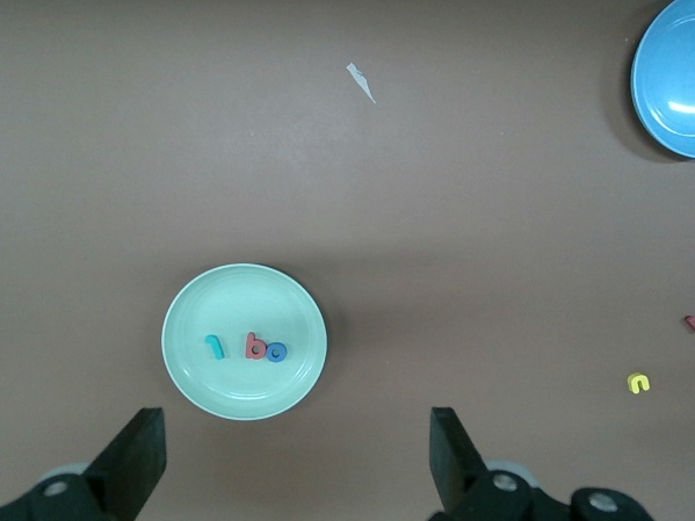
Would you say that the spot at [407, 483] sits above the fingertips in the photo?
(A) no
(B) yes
(A) no
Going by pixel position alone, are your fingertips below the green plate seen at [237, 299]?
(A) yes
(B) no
(A) yes
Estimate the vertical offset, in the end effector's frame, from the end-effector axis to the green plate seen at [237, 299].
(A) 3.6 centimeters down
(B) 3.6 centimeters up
(A) 3.6 centimeters down
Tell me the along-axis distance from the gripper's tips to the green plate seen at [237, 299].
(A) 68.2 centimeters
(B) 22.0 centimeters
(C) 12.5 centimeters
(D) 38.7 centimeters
(D) 38.7 centimeters
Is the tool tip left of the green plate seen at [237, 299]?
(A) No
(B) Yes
(A) No
